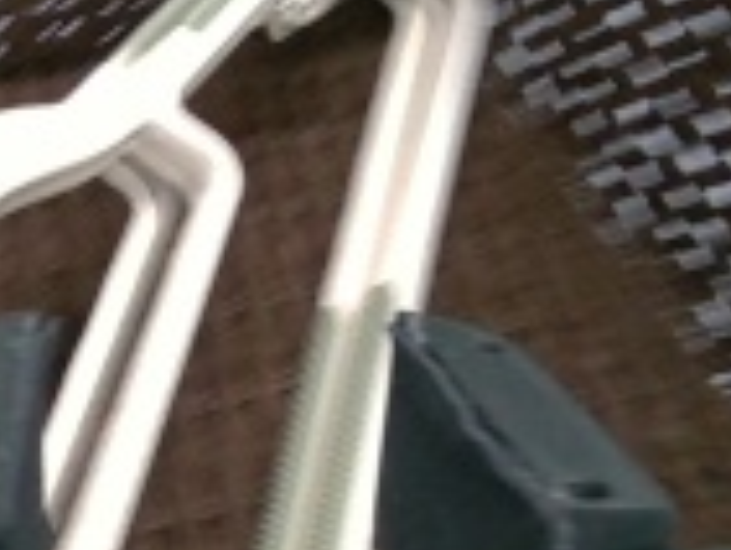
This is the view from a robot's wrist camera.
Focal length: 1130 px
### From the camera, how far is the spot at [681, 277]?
about 30.4 centimeters

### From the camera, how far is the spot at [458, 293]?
about 30.5 centimeters

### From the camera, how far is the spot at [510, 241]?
about 31.8 centimeters

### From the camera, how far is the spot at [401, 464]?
about 10.3 centimeters

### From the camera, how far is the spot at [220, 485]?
about 25.9 centimeters

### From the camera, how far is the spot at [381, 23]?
about 37.2 centimeters

